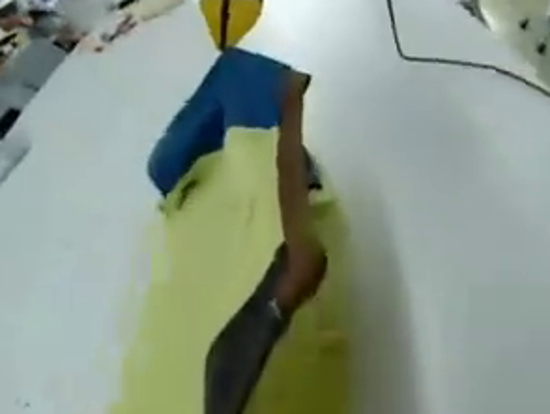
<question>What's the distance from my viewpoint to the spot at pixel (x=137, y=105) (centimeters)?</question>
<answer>68</answer>
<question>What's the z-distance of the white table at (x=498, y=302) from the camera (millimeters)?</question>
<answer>252</answer>
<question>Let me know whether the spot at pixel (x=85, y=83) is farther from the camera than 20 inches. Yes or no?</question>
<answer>Yes</answer>
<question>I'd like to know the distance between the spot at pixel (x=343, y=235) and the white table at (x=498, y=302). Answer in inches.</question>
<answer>6</answer>
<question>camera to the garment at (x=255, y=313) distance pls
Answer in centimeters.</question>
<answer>14</answer>
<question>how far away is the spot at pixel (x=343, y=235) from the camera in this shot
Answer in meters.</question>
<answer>0.33</answer>
